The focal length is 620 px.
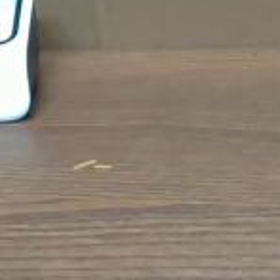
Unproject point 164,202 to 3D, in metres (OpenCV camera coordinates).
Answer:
(0.016, 0.041, 0.423)

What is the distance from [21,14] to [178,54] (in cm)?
17.0

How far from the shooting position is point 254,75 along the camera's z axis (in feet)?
1.875

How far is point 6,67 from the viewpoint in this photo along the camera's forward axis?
0.505 meters

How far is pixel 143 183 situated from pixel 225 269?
99mm

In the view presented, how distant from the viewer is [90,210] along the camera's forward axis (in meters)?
0.421

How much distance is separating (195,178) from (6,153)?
15.3 centimetres

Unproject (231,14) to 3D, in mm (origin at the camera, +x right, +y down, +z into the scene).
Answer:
(90, -125, 605)

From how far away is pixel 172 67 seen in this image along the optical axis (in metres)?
0.602

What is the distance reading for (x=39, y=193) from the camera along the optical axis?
17.44 inches

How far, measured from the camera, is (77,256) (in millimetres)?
386

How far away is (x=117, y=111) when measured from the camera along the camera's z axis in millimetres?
535

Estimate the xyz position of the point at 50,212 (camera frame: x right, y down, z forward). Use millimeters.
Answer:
(-61, 48, 422)

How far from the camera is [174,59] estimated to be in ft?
2.018

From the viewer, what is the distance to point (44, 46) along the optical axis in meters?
0.665
